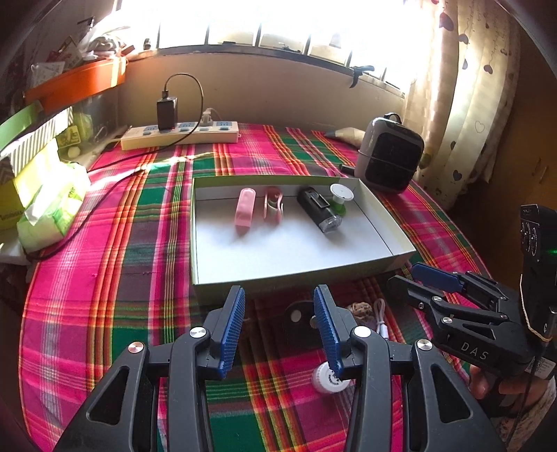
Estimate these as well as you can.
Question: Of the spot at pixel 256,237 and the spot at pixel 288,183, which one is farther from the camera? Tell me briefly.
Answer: The spot at pixel 288,183, by depth.

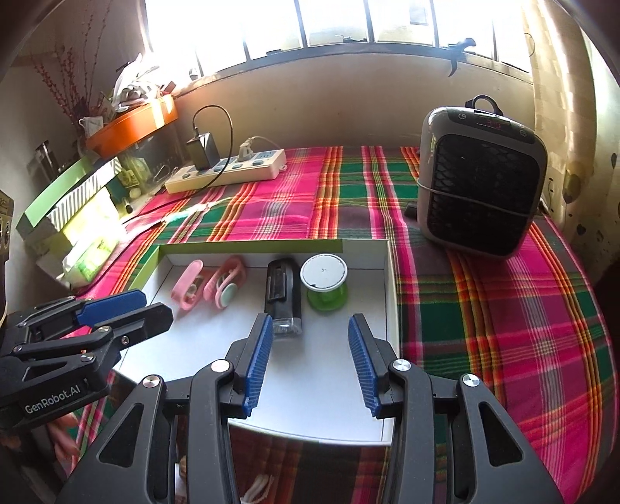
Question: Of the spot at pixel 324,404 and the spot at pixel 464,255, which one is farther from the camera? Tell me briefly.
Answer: The spot at pixel 464,255, by depth.

